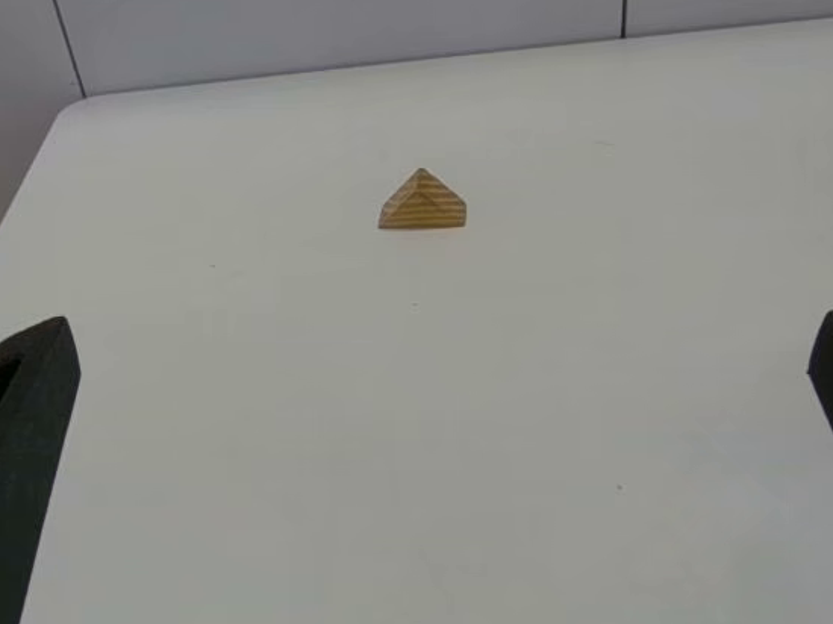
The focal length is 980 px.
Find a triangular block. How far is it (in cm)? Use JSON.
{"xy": [423, 202], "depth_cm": 54.0}
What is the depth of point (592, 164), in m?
0.574
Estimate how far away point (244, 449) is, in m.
0.423
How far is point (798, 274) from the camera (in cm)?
47.6
